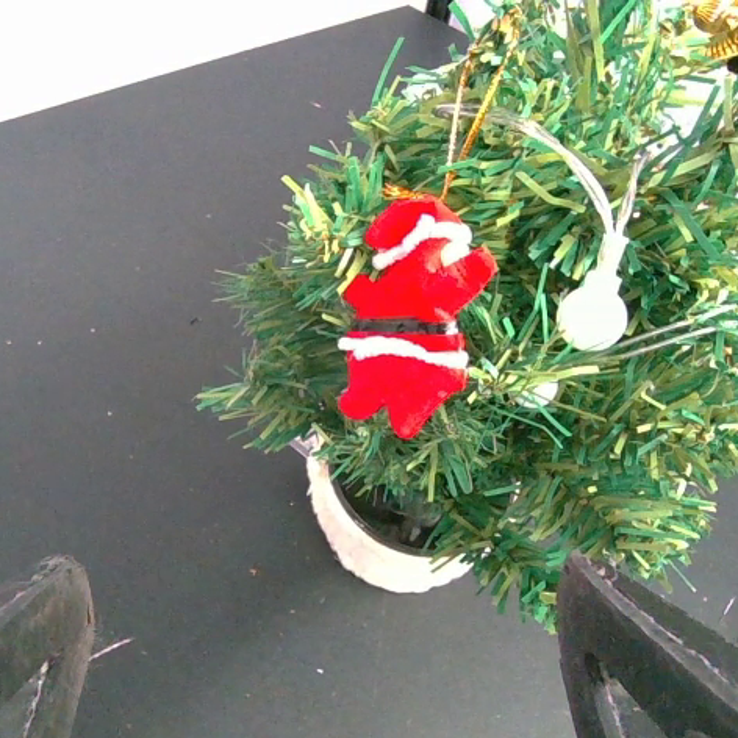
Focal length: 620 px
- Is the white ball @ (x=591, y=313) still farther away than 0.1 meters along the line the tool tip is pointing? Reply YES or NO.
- NO
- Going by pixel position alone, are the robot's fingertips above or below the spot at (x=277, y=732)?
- above
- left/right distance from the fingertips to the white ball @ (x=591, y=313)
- right by 0.059 meters
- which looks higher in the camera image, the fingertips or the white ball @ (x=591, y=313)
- the white ball @ (x=591, y=313)
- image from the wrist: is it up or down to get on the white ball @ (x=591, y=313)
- up
